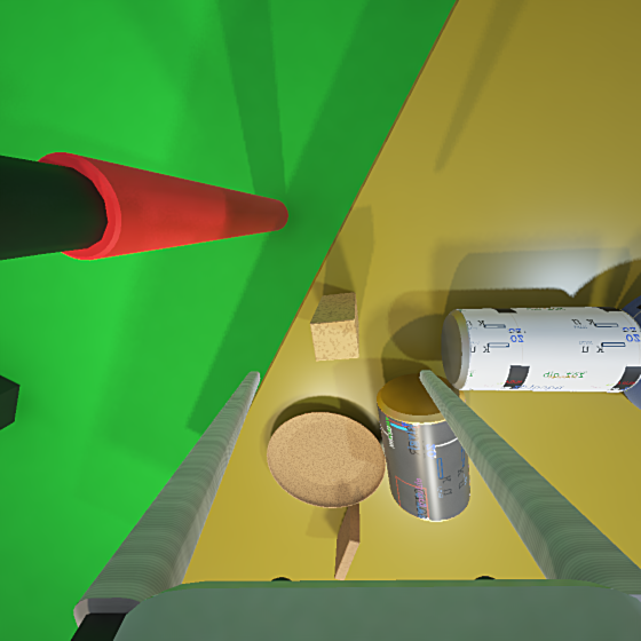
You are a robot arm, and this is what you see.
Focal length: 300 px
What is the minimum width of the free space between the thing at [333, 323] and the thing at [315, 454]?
about 9.1 cm
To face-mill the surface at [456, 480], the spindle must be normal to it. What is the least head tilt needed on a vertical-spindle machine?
about 31 deg
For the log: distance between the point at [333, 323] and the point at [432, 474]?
about 15.3 cm
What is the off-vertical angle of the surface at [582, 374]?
about 80 deg
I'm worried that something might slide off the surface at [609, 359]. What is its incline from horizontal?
about 10 deg
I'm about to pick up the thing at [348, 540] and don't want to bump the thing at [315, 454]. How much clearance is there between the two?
about 0.8 cm
